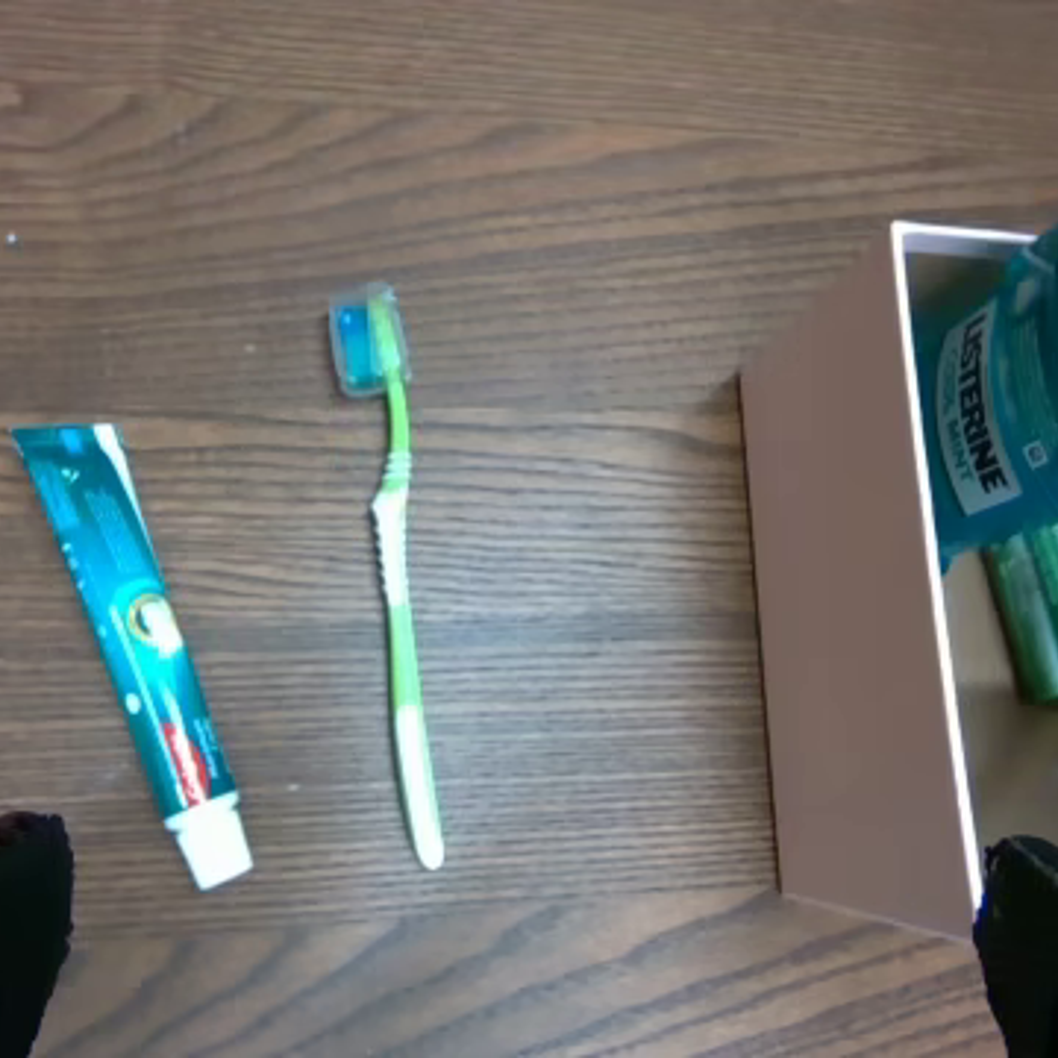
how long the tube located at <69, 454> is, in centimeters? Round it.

roughly 14 centimeters

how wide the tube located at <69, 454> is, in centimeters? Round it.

roughly 2 centimeters

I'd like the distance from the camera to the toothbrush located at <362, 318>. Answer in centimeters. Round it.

roughly 32 centimeters

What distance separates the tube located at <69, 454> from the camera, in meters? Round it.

roughly 0.28 meters

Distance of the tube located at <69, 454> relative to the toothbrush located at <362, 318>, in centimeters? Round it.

roughly 10 centimeters

